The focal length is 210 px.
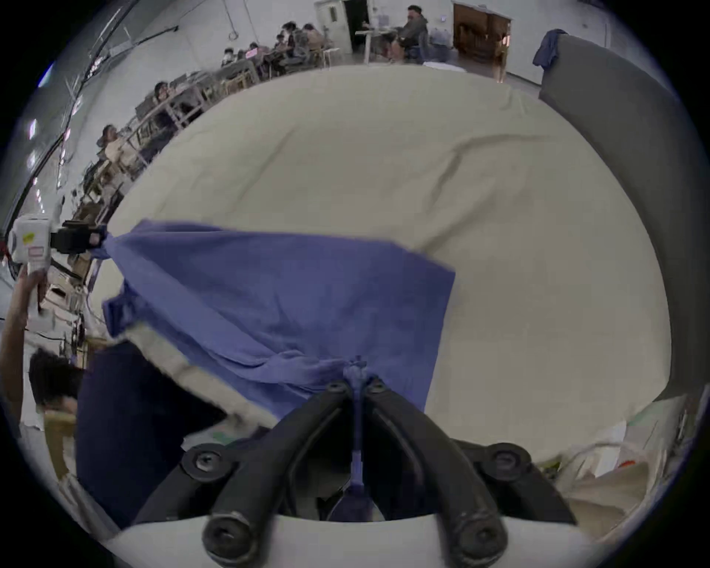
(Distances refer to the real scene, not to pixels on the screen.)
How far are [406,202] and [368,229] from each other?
2.57 inches

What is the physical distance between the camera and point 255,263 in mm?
228

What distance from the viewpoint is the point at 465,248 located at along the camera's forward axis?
0.213 metres

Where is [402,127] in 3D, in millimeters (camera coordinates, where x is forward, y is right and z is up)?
(330, 93, 307)

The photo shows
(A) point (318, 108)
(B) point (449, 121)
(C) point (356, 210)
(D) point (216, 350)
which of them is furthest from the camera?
(A) point (318, 108)

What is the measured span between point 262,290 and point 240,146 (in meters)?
0.417

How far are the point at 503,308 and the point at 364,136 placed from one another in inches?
14.05

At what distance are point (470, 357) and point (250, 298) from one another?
235mm

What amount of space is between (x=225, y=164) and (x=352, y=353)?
47.4 cm

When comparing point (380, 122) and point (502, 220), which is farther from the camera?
point (380, 122)

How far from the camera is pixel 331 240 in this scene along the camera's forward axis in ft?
0.753

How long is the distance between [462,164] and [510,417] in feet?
1.132

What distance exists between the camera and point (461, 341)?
177 mm

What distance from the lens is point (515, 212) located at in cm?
22.5

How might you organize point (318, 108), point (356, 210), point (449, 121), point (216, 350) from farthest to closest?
point (318, 108)
point (449, 121)
point (356, 210)
point (216, 350)

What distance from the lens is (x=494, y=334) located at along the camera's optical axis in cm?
17.4

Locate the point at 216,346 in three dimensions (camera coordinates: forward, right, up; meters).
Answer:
(0.191, -0.150, -0.068)

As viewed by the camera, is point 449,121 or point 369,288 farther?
point 449,121

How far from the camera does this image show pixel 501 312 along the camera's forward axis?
0.181 metres

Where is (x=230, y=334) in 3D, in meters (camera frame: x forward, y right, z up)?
(0.198, -0.134, -0.054)

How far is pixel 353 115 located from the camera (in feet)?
1.227

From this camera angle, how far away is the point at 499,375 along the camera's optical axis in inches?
6.20

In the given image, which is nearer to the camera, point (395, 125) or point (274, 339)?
point (274, 339)
